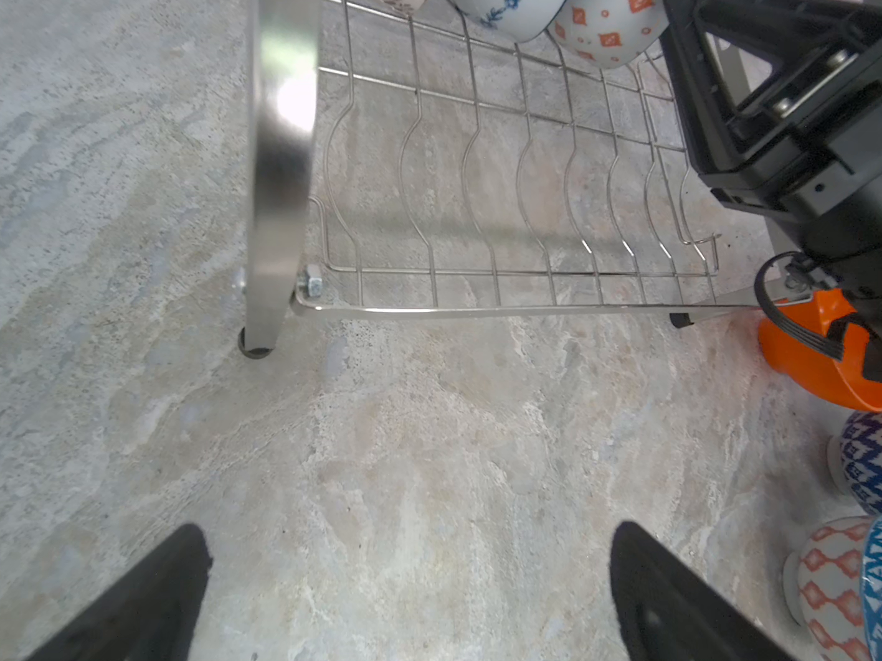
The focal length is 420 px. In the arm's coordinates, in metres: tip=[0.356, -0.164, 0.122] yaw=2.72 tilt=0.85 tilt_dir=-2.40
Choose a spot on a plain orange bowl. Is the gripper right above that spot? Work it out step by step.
Plain orange bowl: at (804, 361)
Where the gripper would land: (314, 489)
Error right in the image: about 0.361 m
Error up in the image: about 0.071 m
Image right, in the arm's axes = (cos(yaw), sin(yaw)) = (cos(2.72), sin(2.72)) = (-0.912, 0.409)
Image up, in the arm's axes = (-sin(yaw), cos(yaw)) = (-0.409, -0.912)
Move = error right * image right + error up * image up = 0.361 * (-0.912, 0.409) + 0.071 * (-0.409, -0.912) = (-0.358, 0.083) m
Target = tip + move = (0.356, -0.164) + (-0.358, 0.083) = (-0.002, -0.081) m
Length of the move = sqrt((-0.358)^2 + 0.083^2) = 0.367 m
Lined up (within 0.02 m)? 0.367 >= 0.02, so no
